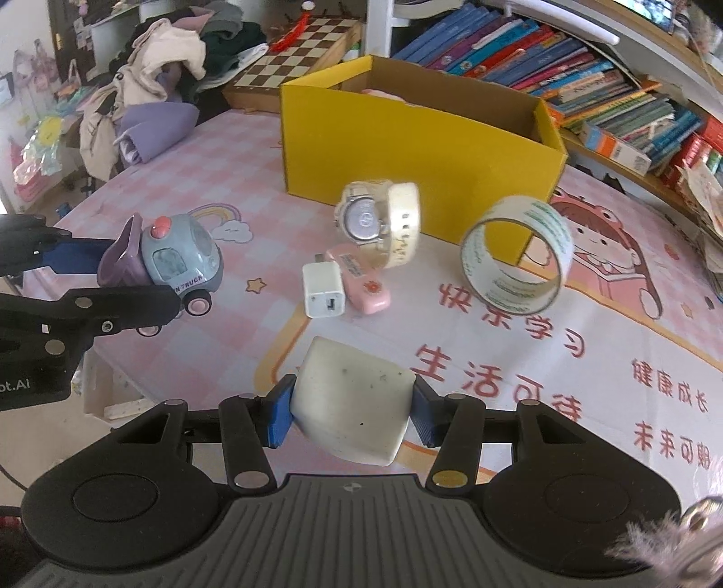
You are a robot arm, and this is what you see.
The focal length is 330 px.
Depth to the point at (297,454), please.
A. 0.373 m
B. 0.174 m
B. 0.174 m
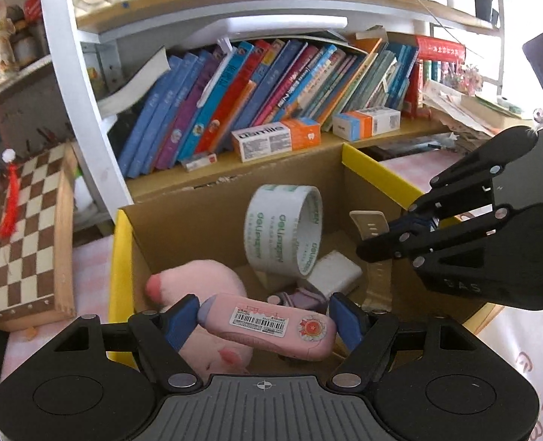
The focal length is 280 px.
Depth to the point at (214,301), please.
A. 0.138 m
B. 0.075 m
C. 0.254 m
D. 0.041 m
A. 0.138 m
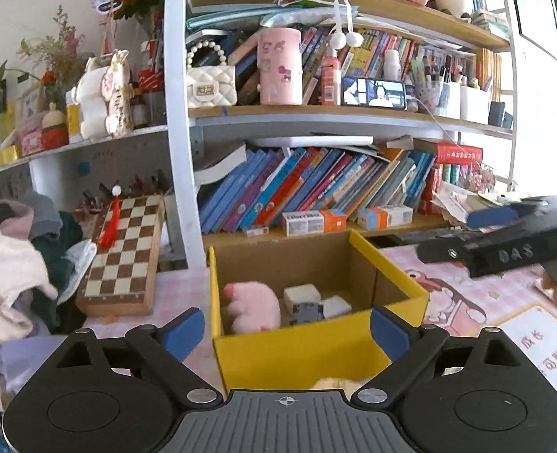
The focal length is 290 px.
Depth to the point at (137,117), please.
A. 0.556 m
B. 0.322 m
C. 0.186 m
A. 0.556 m
